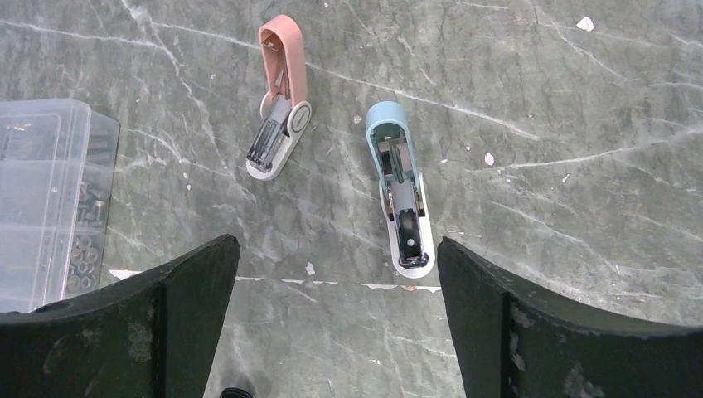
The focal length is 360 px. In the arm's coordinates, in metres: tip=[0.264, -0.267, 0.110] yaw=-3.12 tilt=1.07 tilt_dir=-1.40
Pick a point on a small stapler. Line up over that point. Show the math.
Small stapler: at (401, 186)
Where the gripper would land: (380, 249)
Gap right in the picture ≈ 0.019 m
Gap up in the picture ≈ 0.038 m
Picture right, in the arm's axes = (cos(yaw), sin(yaw)) = (cos(-3.12), sin(-3.12)) = (-1.000, -0.022)
Picture up, in the arm's axes = (-sin(yaw), cos(yaw)) = (0.022, -1.000)
Move = gap right × picture right + gap up × picture up = 0.019 × (-1.000, -0.022) + 0.038 × (0.022, -1.000) = (-0.018, -0.038) m
Goal = tip + move = (0.264, -0.267) + (-0.018, -0.038) = (0.246, -0.305) m
Distance to move = √((-0.018)² + (-0.038)²) = 0.042 m
Lined up already (within 0.02 m)? 0.042 ≥ 0.02, so no
